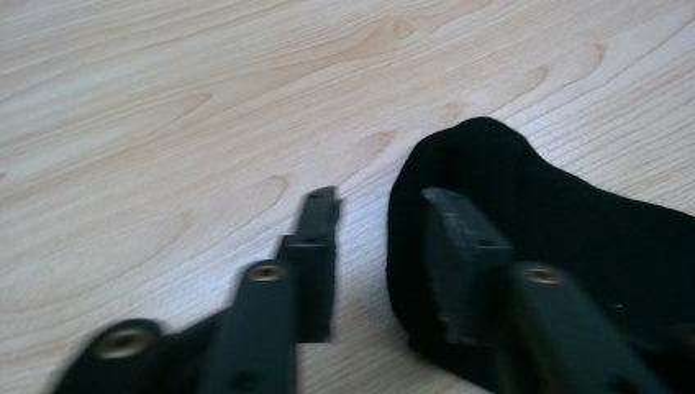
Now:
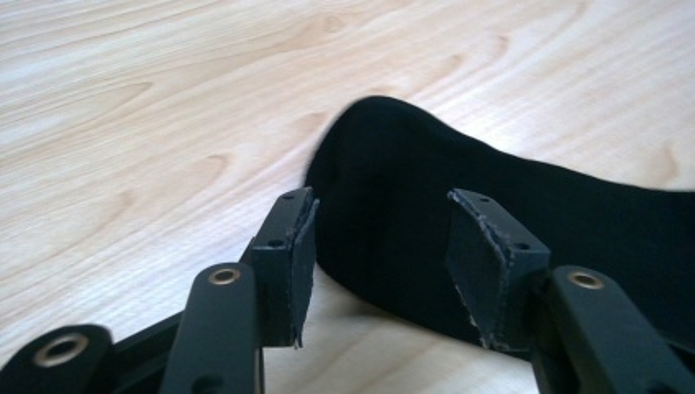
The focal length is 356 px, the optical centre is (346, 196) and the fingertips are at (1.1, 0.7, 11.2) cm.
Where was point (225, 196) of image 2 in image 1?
[286, 222]
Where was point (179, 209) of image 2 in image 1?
[238, 234]
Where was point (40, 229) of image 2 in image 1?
[103, 247]
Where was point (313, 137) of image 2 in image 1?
[382, 159]
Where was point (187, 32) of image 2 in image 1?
[249, 37]
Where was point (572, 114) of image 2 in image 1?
[686, 139]
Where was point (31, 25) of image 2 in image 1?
[100, 31]
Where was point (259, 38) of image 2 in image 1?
[323, 45]
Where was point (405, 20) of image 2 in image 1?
[483, 24]
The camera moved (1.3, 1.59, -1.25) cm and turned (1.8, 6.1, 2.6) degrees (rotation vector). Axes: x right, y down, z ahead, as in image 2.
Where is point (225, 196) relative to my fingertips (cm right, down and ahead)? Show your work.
Same point in image 1: (286, 222)
Lens distortion: small
Corrected for the turn = (286, 222) rotated by (-1.8, -6.1, -2.6) degrees = (247, 238)
Disparity in y = 238 - 196 = 42 px
Pixels from centre = 238 - 196 = 42 px
Depth = (focal length * move down - pixels from centre * move ahead) / disparity = (356 * 1.59 - 42 * (-1.25)) / 42 = (566.04 - (-52.5)) / 42 = 618.54 / 42 = 14.7 cm
Right of the camera = (x - centre x) * depth / focal length = (225 - 346) * 14.7 / 356 = -5.0 cm
Down from the camera = (y - centre y) * depth / focal length = (196 - 196) * 14.7 / 356 = 0.0 cm
From the fingertips = (right, down, depth) - fingertips = (-5.0, 0.0, 14.7) - (1.1, 0.7, 11.2) = (-6.1, -0.7, 3.5) cm
Would the fingertips close on that exact spot? no
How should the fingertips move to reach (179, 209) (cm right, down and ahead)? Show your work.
Same point in image 1: (238, 234)
Lens distortion: small
Corrected for the turn = (238, 234) rotated by (-1.8, -6.1, -2.6) degrees = (197, 253)
Disparity in y = 253 - 209 = 44 px
Pixels from centre = 253 - 196 = 57 px
Depth = (focal length * move down - pixels from centre * move ahead) / disparity = (356 * 1.59 - 57 * (-1.25)) / 44 = (566.04 - (-71.25)) / 44 = 637.29 / 44 = 14.5 cm
Right of the camera = (x - centre x) * depth / focal length = (179 - 346) * 14.5 / 356 = -6.8 cm
Down from the camera = (y - centre y) * depth / focal length = (209 - 196) * 14.5 / 356 = 0.5 cm
From the fingertips = (right, down, depth) - fingertips = (-6.8, 0.5, 14.5) - (1.1, 0.7, 11.2) = (-7.9, -0.2, 3.3) cm
Would the fingertips close on that exact spot? no
